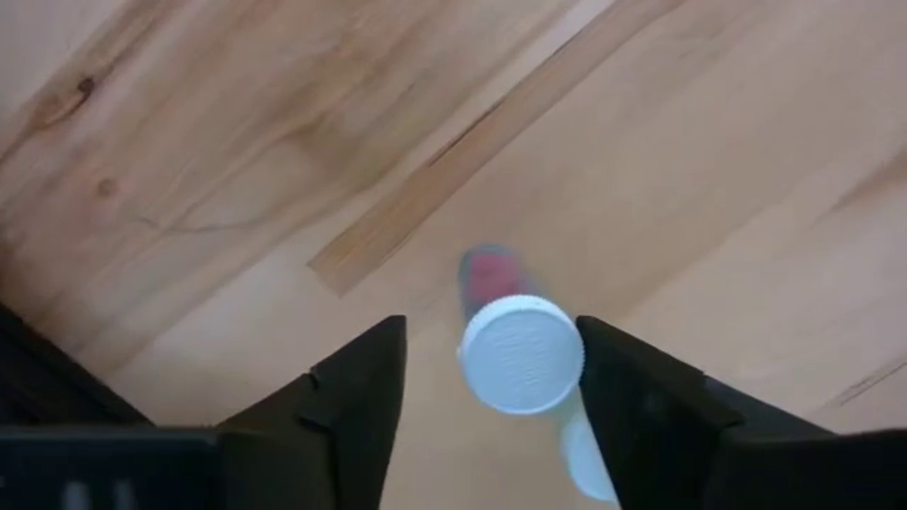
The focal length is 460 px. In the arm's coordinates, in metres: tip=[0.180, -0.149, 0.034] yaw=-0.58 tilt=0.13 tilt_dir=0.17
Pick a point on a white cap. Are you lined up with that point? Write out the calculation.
White cap: pixel (520, 347)
Spot straight below the gripper: (498, 338)
Offset right in the picture ≈ 0.004 m
Offset up in the picture ≈ 0.001 m
Picture right, in the arm's axes = (cos(yaw), sin(yaw)) = (cos(-0.58), sin(-0.58)) = (0.836, -0.548)
Picture up, in the arm's axes = (-sin(yaw), cos(yaw)) = (0.548, 0.836)
Move = offset right × picture right + offset up × picture up = 0.004 × (0.836, -0.548) + 0.001 × (0.548, 0.836) = (0.004, -0.001) m
Target = tip + move = (0.180, -0.149) + (0.004, -0.001) = (0.184, -0.150) m
Distance to move = √(0.004² + (-0.001)²) = 0.004 m
Lined up (within 0.02 m)? 0.004 < 0.02, so yes
